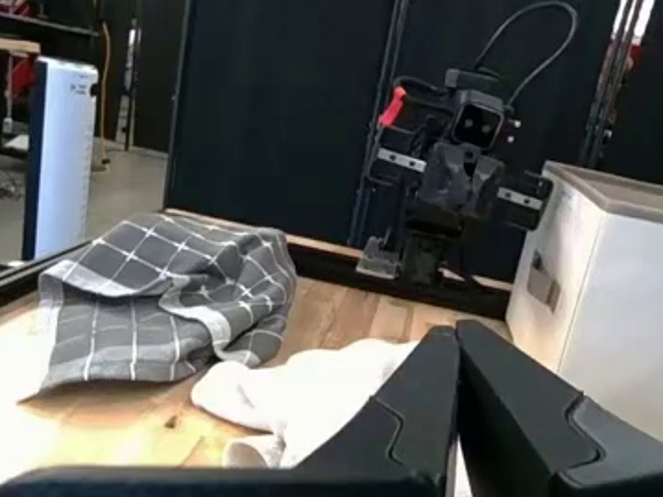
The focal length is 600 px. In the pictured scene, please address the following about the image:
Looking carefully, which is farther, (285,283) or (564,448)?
(285,283)

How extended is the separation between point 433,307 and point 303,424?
0.373 meters

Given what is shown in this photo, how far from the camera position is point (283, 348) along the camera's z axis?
1.942ft

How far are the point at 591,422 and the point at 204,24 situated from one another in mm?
1657

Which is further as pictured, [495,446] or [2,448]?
[2,448]

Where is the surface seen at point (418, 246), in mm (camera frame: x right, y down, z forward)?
(113, -2, 763)

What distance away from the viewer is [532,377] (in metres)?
0.078

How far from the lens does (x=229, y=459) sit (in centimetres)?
39.2

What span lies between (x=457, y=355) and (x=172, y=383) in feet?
1.405

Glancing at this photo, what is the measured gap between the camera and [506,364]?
8.3 cm

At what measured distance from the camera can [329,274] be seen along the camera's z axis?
0.821 metres

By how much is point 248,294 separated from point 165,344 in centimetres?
11.9

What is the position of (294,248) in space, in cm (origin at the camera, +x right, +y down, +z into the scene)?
(-4.9, 0.0, 87.1)

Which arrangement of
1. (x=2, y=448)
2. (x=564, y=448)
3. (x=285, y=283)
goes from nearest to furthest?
(x=564, y=448) → (x=2, y=448) → (x=285, y=283)

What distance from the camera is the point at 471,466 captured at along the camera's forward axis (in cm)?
9.1

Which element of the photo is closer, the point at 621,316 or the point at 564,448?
the point at 564,448

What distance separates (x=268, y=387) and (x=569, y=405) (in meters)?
0.416

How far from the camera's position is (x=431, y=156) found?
0.567 m

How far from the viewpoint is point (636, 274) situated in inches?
17.14

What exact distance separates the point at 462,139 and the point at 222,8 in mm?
1152

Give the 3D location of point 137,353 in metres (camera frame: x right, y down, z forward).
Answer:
(-0.142, 0.079, 0.469)

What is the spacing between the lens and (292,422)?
0.434m

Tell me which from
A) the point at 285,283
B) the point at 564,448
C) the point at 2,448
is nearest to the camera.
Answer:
the point at 564,448
